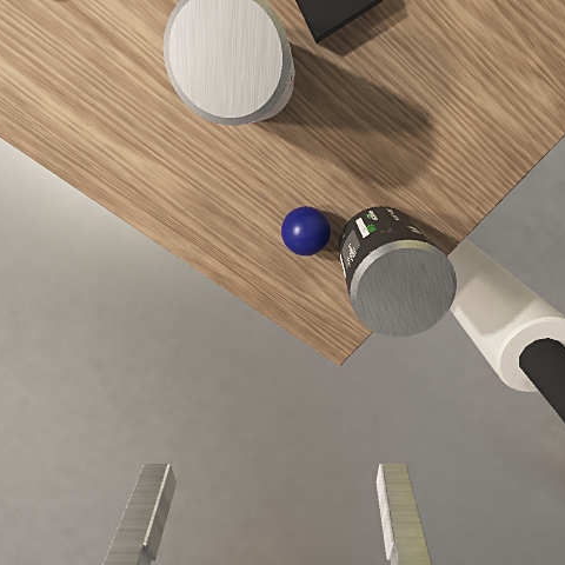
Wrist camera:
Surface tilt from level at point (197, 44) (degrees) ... 0 degrees
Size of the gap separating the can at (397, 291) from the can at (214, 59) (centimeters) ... 10.7 centimeters
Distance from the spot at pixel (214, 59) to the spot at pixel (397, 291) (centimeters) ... 17.5 centimeters
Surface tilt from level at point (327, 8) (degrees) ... 0 degrees
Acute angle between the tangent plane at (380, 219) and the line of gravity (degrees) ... 0 degrees
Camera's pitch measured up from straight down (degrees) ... 23 degrees
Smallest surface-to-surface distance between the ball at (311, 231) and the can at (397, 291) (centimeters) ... 1.1 centimeters
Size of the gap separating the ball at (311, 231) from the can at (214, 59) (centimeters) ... 7.4 centimeters
